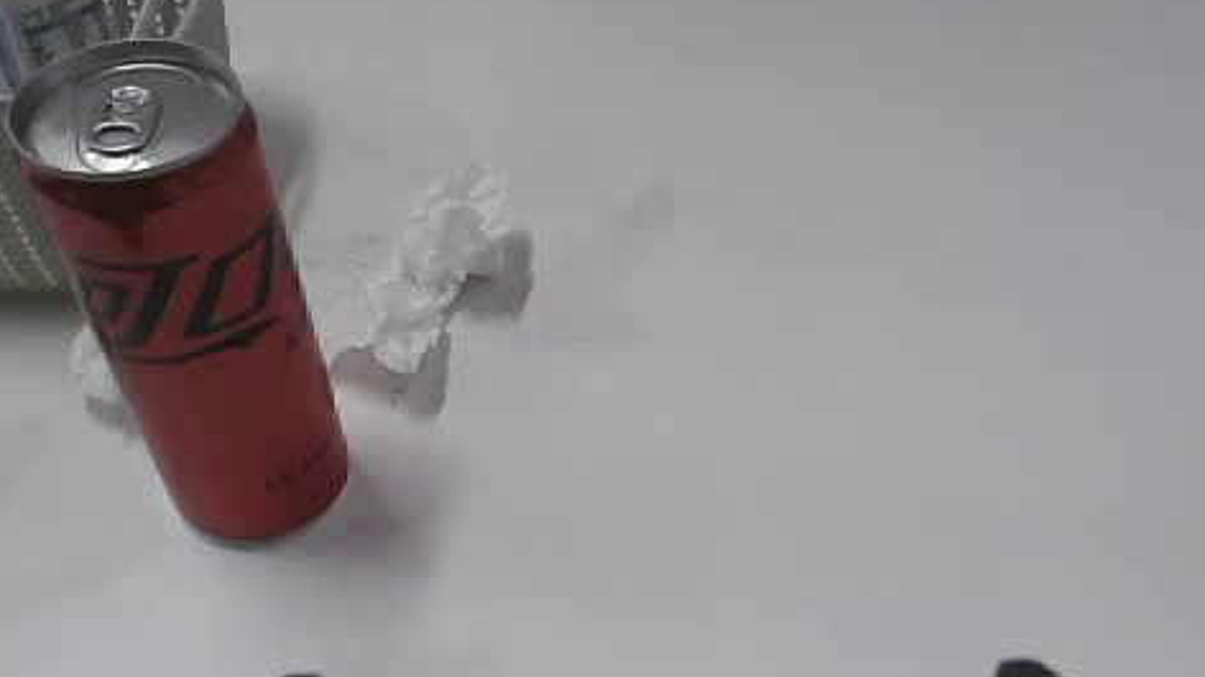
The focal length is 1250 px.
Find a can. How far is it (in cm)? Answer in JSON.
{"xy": [139, 134], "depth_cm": 28.7}
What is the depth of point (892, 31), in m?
0.572
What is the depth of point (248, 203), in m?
0.302
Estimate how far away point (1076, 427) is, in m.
0.425
